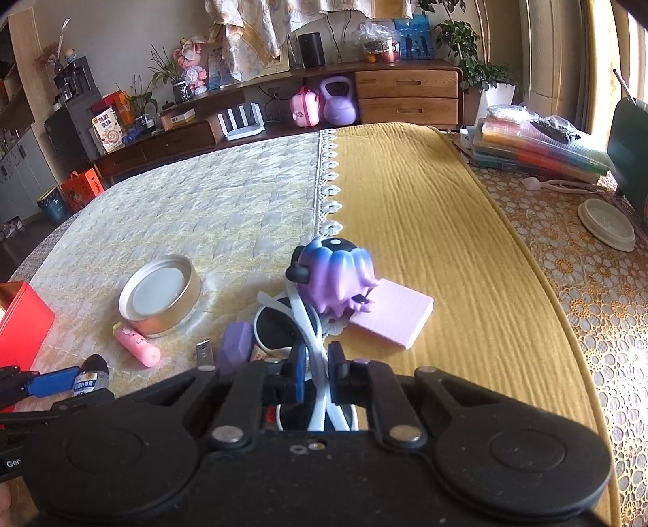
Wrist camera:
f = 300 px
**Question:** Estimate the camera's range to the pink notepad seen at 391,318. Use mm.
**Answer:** 180 mm

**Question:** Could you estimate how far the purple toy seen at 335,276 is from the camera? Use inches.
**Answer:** 6.7 in

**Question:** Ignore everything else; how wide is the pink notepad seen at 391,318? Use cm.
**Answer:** 3.6 cm

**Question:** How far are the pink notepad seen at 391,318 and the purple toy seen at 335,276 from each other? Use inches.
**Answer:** 1.7 in

